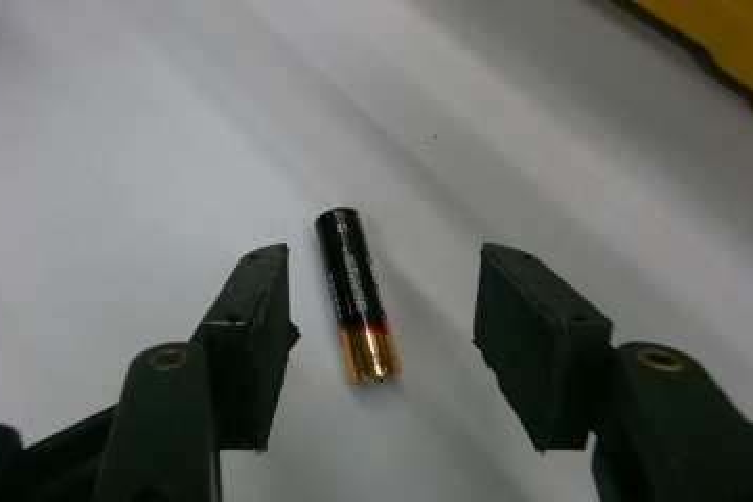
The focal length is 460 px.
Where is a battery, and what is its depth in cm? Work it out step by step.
Pixel: (364, 331)
Edges: (332, 212), (377, 382)
Span in pixels = sqrt((377 - 332)**2 + (382 - 212)**2) = 176 px
Physical span ~ 4.9 cm
Distance from the camera = focal length * physical span / span in pixels = 460 * 4.9 / 176 = 12.8 cm
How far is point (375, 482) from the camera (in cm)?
11.8
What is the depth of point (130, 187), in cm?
15.1
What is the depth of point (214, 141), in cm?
15.8
